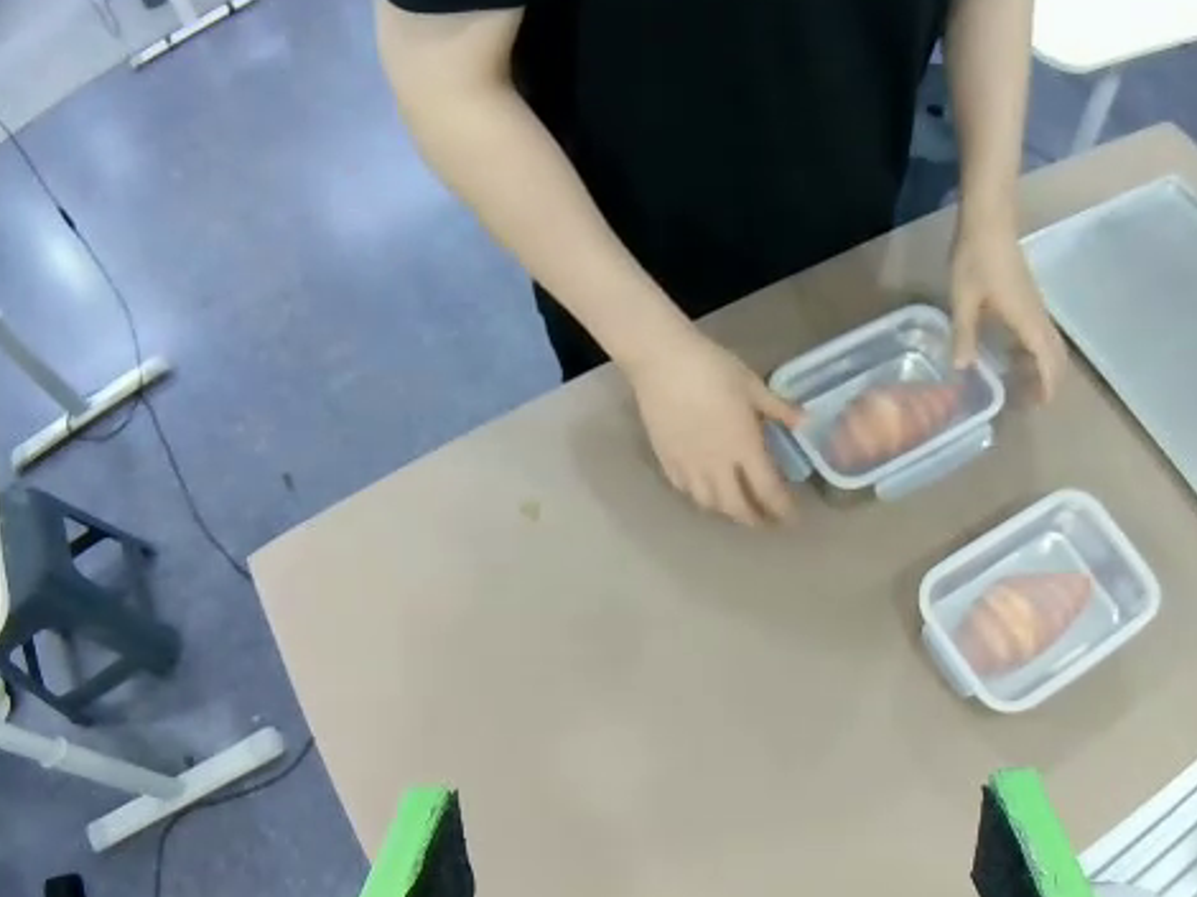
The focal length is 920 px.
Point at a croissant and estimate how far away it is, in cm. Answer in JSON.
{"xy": [890, 419], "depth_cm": 78.5}
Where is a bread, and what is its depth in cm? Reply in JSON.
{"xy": [1025, 610], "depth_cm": 72.2}
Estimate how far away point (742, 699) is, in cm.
73.9
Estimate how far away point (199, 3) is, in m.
2.519
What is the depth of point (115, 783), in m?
1.334
